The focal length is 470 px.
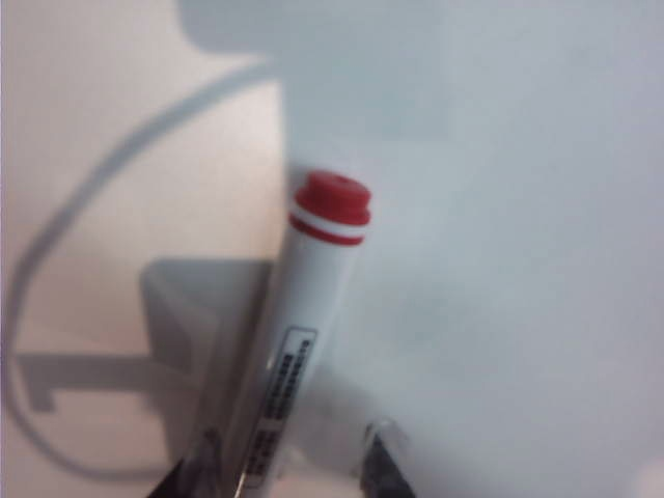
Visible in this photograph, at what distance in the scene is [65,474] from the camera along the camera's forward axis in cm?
13.0

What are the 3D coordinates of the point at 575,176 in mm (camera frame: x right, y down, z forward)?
(48, -14, 95)

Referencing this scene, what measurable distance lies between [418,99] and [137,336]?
0.083 m

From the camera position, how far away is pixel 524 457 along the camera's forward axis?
0.122 meters

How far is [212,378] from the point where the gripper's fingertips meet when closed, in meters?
0.031

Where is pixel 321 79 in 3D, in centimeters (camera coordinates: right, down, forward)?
(-0.3, -3.2, 9.0)

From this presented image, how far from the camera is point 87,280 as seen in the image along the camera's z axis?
108 millimetres

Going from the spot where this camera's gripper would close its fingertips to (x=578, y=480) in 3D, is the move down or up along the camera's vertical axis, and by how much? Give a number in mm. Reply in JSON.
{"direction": "down", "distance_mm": 24}

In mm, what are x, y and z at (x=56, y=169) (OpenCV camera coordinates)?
(-58, -16, 98)

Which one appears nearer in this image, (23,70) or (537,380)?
(23,70)

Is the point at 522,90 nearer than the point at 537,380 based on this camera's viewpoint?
Yes

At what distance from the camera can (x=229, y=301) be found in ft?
0.355

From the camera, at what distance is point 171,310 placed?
0.110 m

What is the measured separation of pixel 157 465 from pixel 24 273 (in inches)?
2.38

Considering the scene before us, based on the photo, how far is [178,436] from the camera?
123mm

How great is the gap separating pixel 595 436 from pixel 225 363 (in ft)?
0.308

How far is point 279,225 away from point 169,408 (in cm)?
5.8

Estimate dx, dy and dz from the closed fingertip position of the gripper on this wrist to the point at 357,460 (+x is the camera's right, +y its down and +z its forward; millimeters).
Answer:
(14, 18, 28)

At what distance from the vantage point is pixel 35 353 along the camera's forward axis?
0.379 ft

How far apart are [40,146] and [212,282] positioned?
44 mm

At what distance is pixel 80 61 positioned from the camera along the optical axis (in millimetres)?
91

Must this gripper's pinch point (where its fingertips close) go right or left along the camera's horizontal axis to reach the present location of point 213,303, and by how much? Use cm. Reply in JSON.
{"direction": "left", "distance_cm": 2.0}

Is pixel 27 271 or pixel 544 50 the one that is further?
pixel 27 271

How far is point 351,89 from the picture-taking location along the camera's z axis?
91 mm
